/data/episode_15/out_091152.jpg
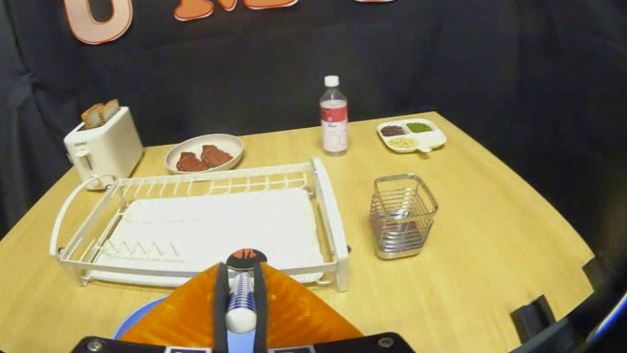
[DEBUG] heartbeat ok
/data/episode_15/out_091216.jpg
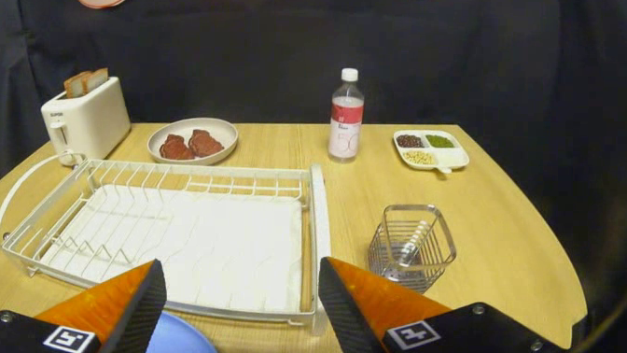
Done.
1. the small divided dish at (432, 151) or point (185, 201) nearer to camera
Point (185, 201).
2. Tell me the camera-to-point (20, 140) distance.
0.636 m.
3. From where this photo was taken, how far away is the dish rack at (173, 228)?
0.396 m.
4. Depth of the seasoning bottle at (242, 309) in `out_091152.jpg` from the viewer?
0.104 m.
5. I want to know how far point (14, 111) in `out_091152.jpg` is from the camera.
0.599 m.
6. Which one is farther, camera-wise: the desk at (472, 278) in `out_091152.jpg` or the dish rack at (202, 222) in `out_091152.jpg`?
The dish rack.
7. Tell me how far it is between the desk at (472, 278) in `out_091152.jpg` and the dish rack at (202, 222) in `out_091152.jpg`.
0.433 m.
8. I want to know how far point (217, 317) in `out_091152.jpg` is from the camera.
0.095 m.
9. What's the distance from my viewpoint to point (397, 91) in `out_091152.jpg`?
0.871 m.
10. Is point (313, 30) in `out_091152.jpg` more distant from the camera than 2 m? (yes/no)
No.
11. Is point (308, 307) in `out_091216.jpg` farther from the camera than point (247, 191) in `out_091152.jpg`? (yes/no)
No.
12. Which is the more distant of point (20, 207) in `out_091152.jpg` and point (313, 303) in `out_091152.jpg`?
Point (20, 207) in `out_091152.jpg`.
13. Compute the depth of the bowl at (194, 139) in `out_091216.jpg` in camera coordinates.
0.595 m.
